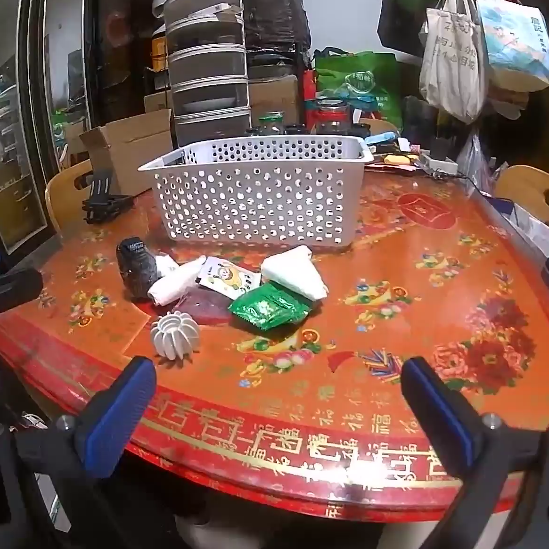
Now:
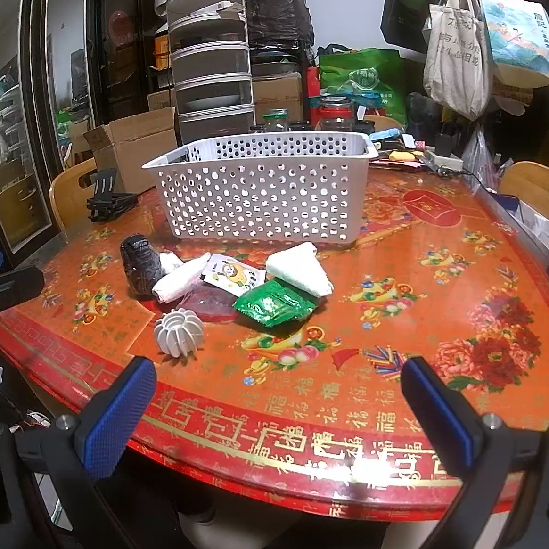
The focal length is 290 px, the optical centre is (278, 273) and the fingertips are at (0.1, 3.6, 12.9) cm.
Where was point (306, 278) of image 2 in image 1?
[301, 281]
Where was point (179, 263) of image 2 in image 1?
[174, 265]
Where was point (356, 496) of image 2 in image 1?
[352, 497]
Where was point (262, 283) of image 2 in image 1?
[257, 286]
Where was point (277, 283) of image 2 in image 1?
[273, 286]
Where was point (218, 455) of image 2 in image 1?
[214, 457]
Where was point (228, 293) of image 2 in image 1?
[223, 296]
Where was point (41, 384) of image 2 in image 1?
[37, 386]
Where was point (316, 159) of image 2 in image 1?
[312, 163]
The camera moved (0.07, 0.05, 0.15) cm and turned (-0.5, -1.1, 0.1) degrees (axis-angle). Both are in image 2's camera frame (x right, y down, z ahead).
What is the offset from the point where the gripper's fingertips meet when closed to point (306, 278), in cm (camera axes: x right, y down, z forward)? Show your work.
In image 1: (301, 281)
Lens distortion: small
Corrected for the turn = (301, 281) rotated by (0.5, 1.1, -0.1) degrees = (307, 278)
Disparity in x = 307 - 306 = 1 px, too small to triangulate
Depth: about 27.8 cm
Right of the camera = (x - centre x) * depth / focal length = (306 - 278) * 27.8 / 290 = 2.7 cm
Down from the camera = (y - centre y) * depth / focal length = (278 - 273) * 27.8 / 290 = 0.5 cm
Offset = (right, down, depth) - fingertips = (2.7, 0.5, 27.8) - (0.1, 3.6, 12.9) = (2.6, -3.1, 14.9) cm
Would the fingertips close on that exact spot? no
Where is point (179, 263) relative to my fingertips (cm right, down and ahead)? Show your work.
In image 1: (174, 265)
Lens distortion: small
Corrected for the turn = (174, 265) rotated by (0.5, 1.1, -0.1) degrees = (180, 263)
Disparity in x = 180 - 179 = 1 px, too small to triangulate
Depth: about 33.4 cm
Right of the camera: about -11.9 cm
Down from the camera: about -1.3 cm
Offset = (right, down, depth) - fingertips = (-11.9, -1.3, 33.4) - (0.1, 3.6, 12.9) = (-12.0, -4.9, 20.5) cm
Would the fingertips close on that exact spot? no
